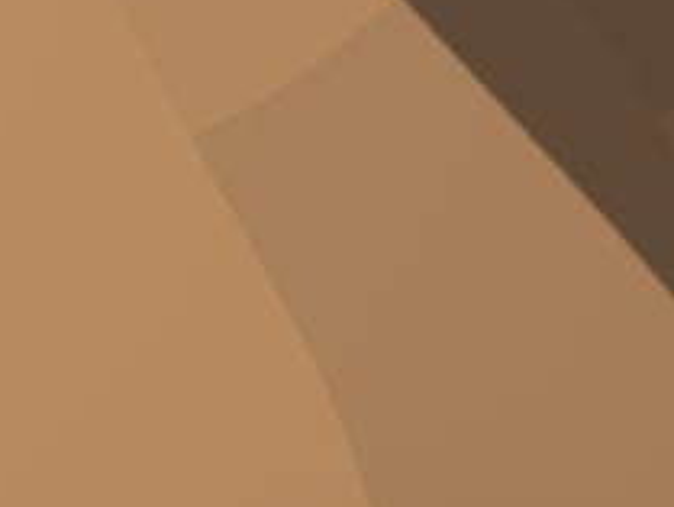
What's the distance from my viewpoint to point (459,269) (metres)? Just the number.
0.183
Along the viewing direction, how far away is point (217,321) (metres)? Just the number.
0.185
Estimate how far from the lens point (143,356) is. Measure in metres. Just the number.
0.186
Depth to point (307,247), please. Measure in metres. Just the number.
0.183
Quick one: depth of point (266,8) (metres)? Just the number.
0.179
